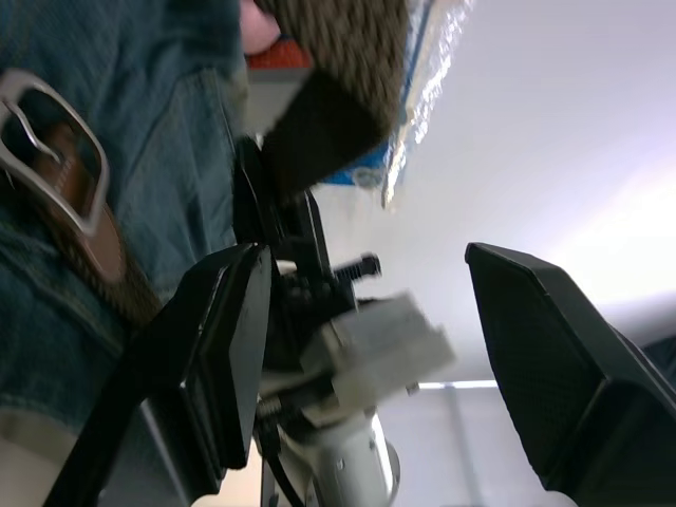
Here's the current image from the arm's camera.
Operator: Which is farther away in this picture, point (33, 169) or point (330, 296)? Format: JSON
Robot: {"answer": "point (330, 296)"}
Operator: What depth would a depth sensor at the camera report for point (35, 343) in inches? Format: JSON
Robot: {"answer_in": 4.6}
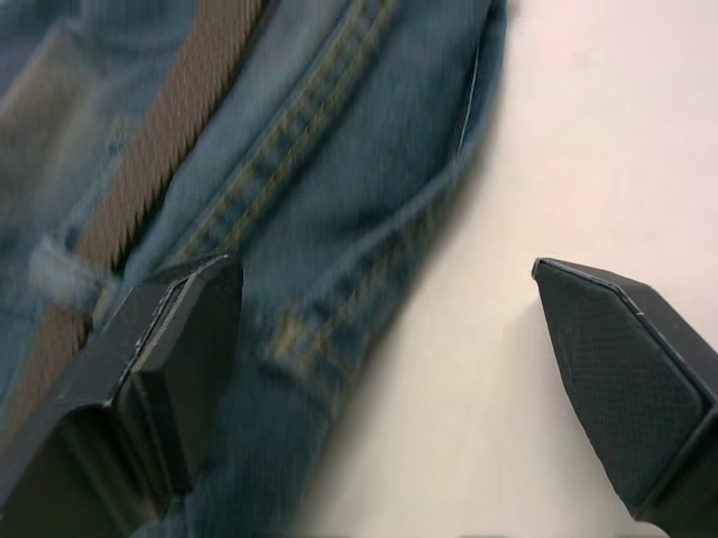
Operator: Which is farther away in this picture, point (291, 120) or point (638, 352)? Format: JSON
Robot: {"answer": "point (291, 120)"}
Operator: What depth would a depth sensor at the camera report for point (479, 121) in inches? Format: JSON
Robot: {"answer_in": 5.0}
